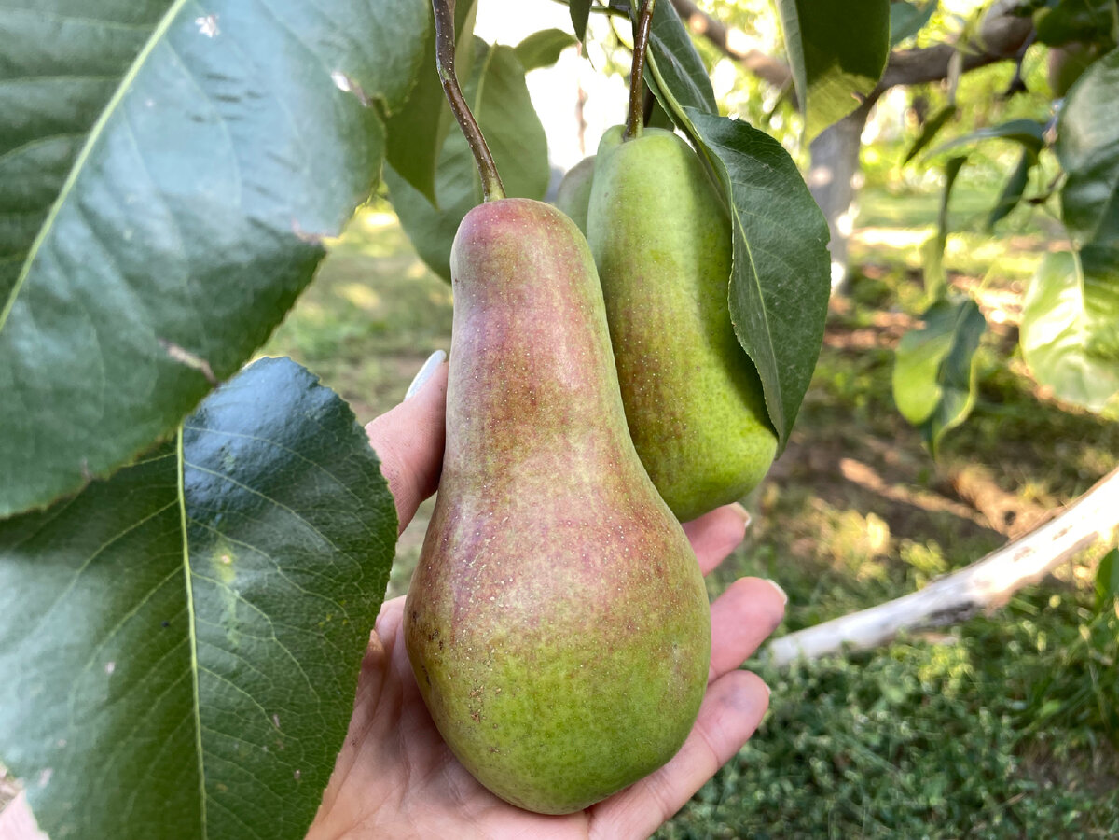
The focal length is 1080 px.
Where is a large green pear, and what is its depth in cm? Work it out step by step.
Location: (547, 539)
Edges: (511, 198), (578, 807)
Span in pixels = √((578 - 511)² + (807 - 198)²) = 613 px
Physical span ≈ 14.8 cm
Depth = focal length × physical span / span in pixels = 1080 × 14.8 / 613 = 26.1 cm
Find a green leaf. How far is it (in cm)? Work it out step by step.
Location: (770, 259)
Edges: (743, 122), (783, 444)
Span in pixels = √((783 - 743)² + (444 - 122)²) = 324 px
Physical span ≈ 8.3 cm
Depth = focal length × physical span / span in pixels = 1080 × 8.3 / 324 = 27.7 cm
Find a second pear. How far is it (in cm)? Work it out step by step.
Location: (677, 324)
Edges: (620, 125), (717, 505)
Span in pixels = √((717 - 620)² + (505 - 125)²) = 392 px
Physical span ≈ 10.6 cm
Depth = focal length × physical span / span in pixels = 1080 × 10.6 / 392 = 29.2 cm
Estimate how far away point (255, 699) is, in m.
0.221
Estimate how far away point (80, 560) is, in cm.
22.0
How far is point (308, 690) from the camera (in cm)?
22.7
